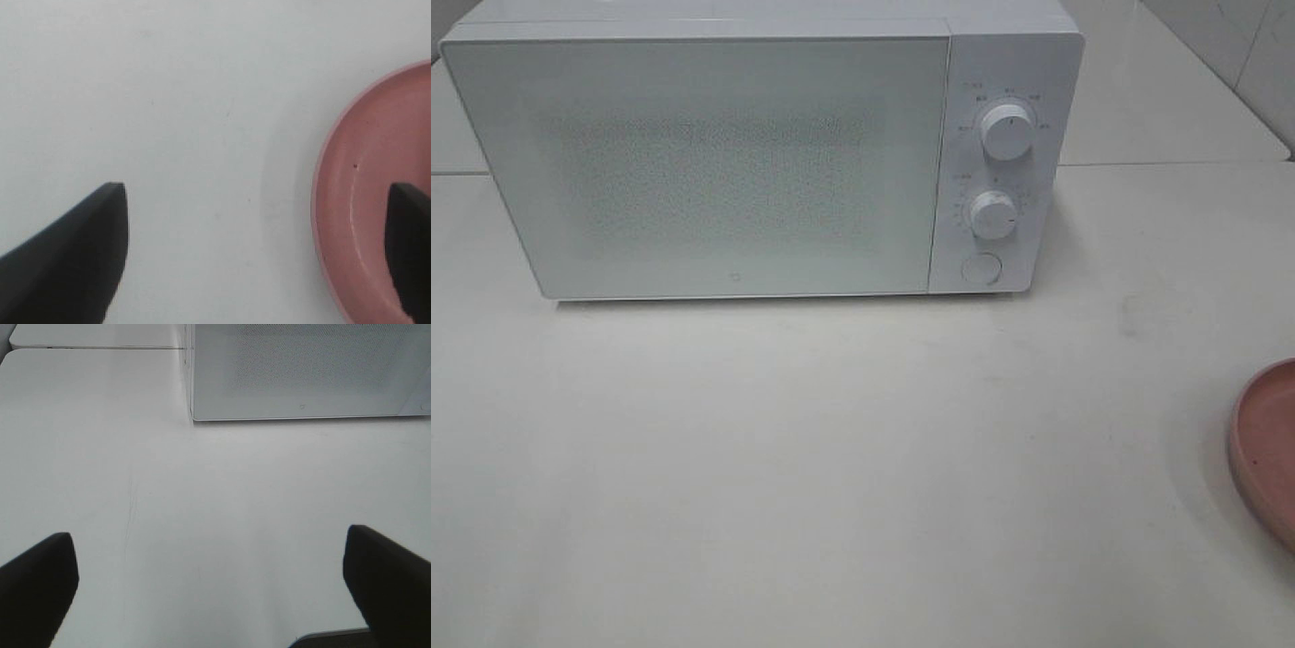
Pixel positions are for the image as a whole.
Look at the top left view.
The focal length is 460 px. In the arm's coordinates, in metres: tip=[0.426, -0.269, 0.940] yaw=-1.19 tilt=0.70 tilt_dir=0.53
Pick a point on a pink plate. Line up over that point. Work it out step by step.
Pink plate: pixel (387, 169)
Spot straight below the gripper: (286, 238)
Error right in the image ≈ 0.071 m
Error up in the image ≈ 0.046 m
Image right, in the arm's axes = (cos(yaw), sin(yaw)) = (cos(-1.19), sin(-1.19)) = (0.372, -0.928)
Image up, in the arm's axes = (-sin(yaw), cos(yaw)) = (0.928, 0.372)
Move = error right × image right + error up × image up = 0.071 × (0.372, -0.928) + 0.046 × (0.928, 0.372) = (0.069, -0.049) m
New position = tip + move = (0.426, -0.269) + (0.069, -0.049) = (0.495, -0.318) m
Length of the move = √(0.069² + (-0.049)²) = 0.085 m
Lined up before moving (within 0.02 m)? 0.085 ≥ 0.02, so no
